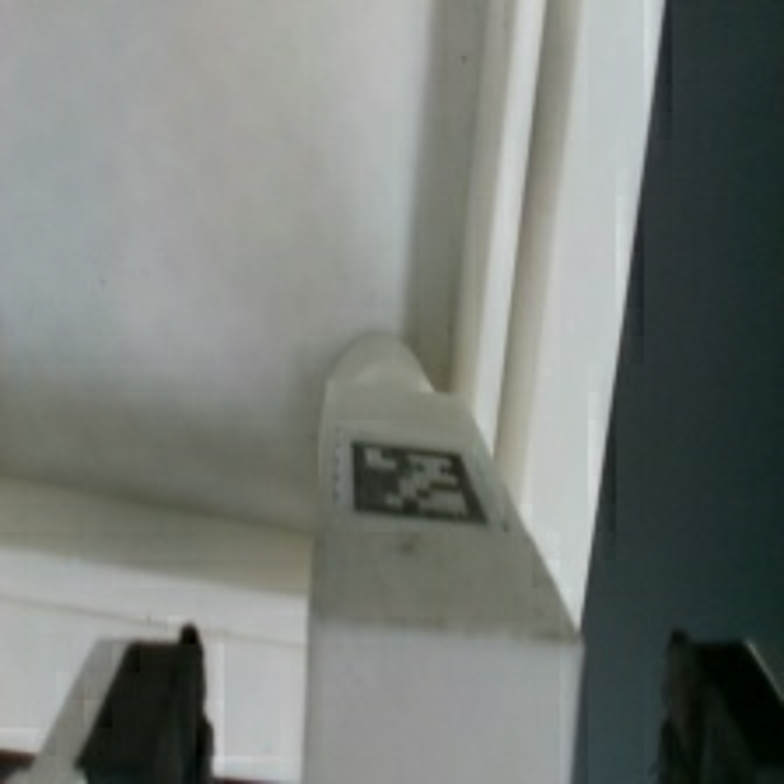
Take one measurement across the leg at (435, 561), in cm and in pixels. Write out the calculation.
Real size: about 3.0 cm
Opposite edges: (316, 561), (540, 561)
Size in pixels = 540 - 316 = 224 px
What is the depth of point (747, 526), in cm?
18.2
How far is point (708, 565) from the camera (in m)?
0.18
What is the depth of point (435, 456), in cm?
9.8
